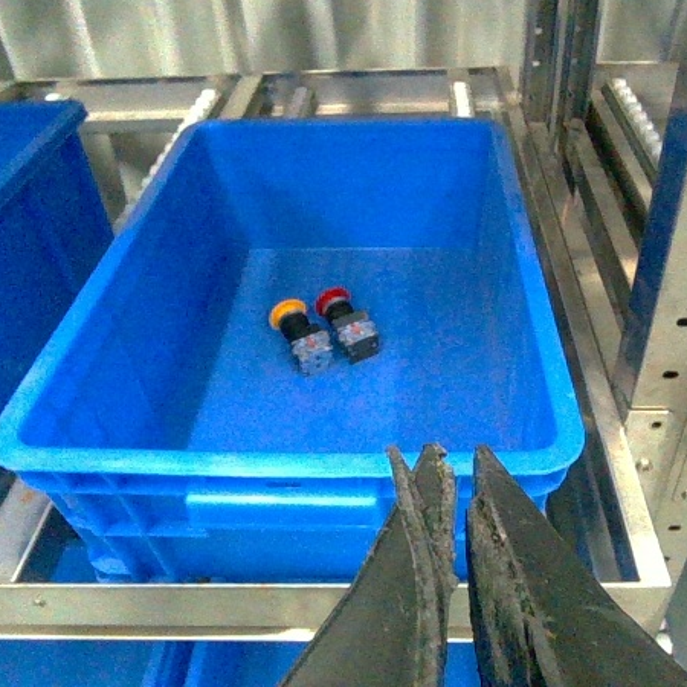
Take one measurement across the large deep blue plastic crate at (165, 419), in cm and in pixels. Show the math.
True size ≈ 32.7 cm
Edge pixels: (44, 352), (561, 348)
Apparent size = √((561 − 44)² + (352 − 348)²) = 517 px
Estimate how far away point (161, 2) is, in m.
1.074
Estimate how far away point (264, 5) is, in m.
1.075
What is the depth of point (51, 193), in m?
0.622
